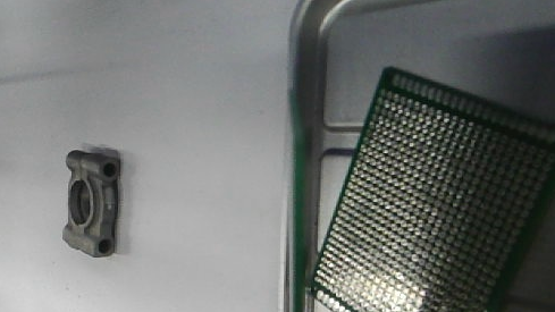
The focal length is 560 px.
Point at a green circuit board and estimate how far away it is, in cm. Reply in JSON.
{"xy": [454, 175], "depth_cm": 15.6}
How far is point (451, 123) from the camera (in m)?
0.156
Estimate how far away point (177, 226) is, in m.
0.259
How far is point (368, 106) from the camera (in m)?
0.177
